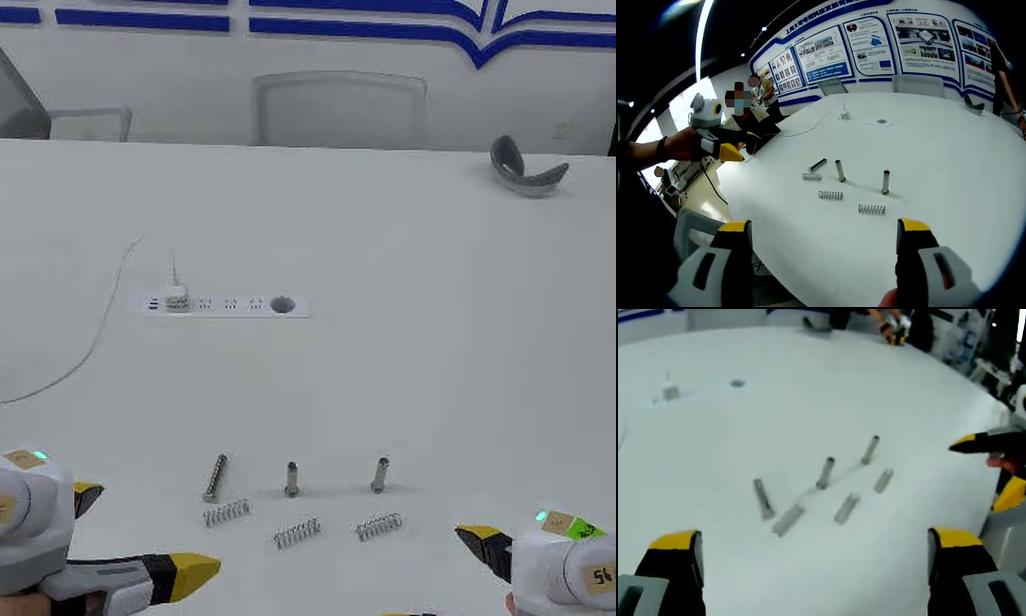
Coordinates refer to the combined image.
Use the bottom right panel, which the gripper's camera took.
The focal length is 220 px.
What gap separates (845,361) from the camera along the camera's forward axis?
0.763 meters

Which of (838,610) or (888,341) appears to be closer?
(838,610)

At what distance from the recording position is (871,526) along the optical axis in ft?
0.978

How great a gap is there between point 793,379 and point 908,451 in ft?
1.165

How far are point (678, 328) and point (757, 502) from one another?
82.14 inches

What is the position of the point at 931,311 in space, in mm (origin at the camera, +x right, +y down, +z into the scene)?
(1284, -1647, 1781)

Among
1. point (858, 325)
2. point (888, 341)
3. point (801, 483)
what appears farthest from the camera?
point (858, 325)

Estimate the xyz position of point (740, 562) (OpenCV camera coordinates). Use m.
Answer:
(-0.092, 0.120, 0.221)

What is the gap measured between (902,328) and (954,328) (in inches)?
37.24

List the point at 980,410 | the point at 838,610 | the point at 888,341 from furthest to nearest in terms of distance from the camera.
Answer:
the point at 888,341
the point at 980,410
the point at 838,610

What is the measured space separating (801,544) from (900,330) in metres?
1.558

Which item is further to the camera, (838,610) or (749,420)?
(749,420)

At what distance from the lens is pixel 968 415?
28.48 inches

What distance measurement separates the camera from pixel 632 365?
43.0 cm

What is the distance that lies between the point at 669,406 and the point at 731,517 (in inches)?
11.51

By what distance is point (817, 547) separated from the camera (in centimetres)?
26.0

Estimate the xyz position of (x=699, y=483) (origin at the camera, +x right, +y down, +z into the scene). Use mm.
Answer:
(-175, 36, 273)

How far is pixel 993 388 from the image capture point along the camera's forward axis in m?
3.965

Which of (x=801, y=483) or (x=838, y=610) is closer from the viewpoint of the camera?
(x=838, y=610)

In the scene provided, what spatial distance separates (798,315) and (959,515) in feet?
8.334

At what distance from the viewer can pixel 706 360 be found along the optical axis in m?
0.530

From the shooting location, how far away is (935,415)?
61.9 cm

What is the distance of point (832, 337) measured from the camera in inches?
40.61
